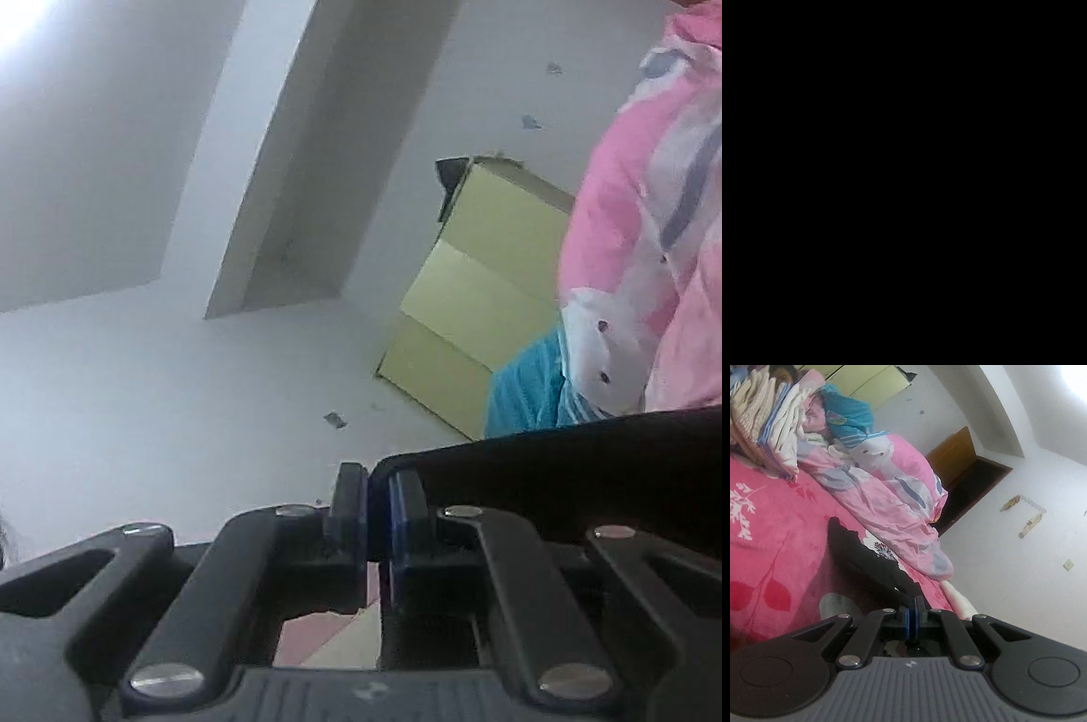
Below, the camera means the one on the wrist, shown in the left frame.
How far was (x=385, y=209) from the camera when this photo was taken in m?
3.408

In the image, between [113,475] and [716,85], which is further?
[113,475]

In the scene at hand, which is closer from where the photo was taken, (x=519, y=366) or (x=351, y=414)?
(x=519, y=366)

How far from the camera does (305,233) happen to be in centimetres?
369.4

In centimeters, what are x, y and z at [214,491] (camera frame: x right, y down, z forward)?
(-47.9, 43.1, 221.6)

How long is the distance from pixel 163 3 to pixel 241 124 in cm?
62.8

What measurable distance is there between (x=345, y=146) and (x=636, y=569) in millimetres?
3502

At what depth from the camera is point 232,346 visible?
2.960 meters

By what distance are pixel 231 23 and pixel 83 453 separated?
1703 mm

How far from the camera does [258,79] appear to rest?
8.324 feet

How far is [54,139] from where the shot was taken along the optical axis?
2.180 meters

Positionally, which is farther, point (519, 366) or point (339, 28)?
point (339, 28)

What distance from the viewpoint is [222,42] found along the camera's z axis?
249.7cm

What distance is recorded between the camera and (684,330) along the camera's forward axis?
3.104 feet

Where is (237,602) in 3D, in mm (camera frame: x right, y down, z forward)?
(-13, 26, 71)

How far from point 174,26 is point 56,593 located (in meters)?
2.590

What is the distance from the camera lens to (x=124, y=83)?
7.403ft

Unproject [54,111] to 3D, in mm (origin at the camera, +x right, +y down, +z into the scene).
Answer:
(-1057, -838, 2100)

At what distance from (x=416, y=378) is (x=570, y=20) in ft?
5.609

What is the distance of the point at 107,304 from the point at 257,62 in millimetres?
1210

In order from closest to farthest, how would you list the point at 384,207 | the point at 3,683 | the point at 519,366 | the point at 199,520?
the point at 3,683, the point at 519,366, the point at 199,520, the point at 384,207

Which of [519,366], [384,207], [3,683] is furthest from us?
[384,207]

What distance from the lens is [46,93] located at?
2.022 m
